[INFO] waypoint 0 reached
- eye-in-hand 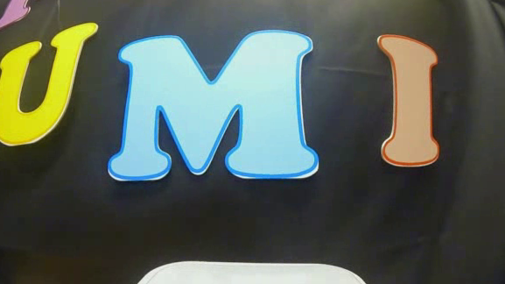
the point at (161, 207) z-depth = 17 inches
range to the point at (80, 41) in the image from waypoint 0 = 19 inches
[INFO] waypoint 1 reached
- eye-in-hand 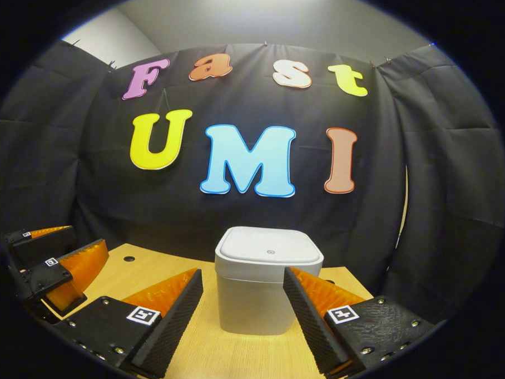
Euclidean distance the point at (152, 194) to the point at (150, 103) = 20 inches
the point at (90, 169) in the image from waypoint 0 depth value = 18 inches
